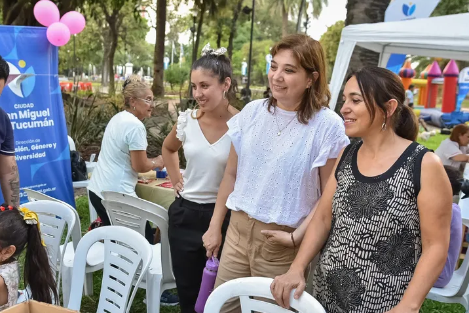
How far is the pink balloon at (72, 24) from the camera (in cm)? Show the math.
Endpoints: (65, 12), (81, 31)
Physical size ≈ 28.8 cm
Size in pixels = √((81 − 65)² + (31 − 12)²) = 25 px
Focal length ≈ 490 px
Distance from the camera = focal length × physical size ÷ size in pixels = 490 × 28.8 ÷ 25 = 564.5 cm
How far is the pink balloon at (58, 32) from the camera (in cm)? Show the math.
Endpoints: (58, 21), (58, 46)
Physical size ≈ 27.4 cm
Size in pixels = 46 − 21 = 25 px
Distance from the camera = focal length × physical size ÷ size in pixels = 490 × 27.4 ÷ 25 = 537.0 cm
